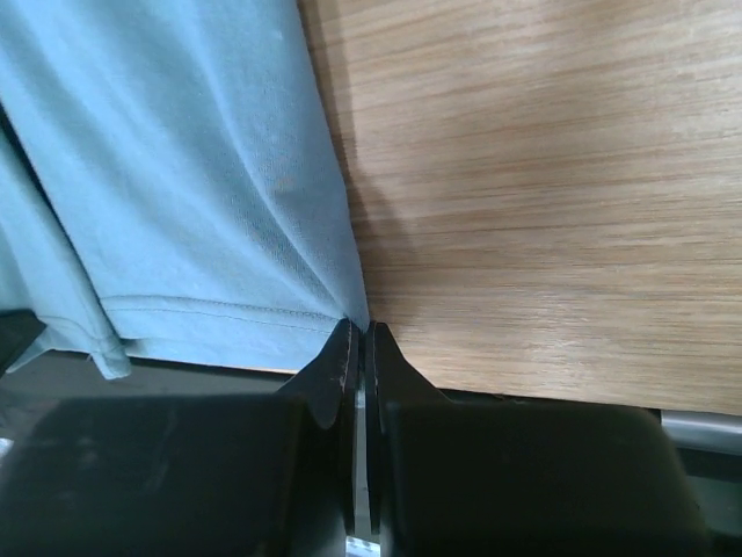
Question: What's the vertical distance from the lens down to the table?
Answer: Approximately 4 in.

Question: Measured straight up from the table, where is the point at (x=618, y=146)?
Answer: Approximately 0 in.

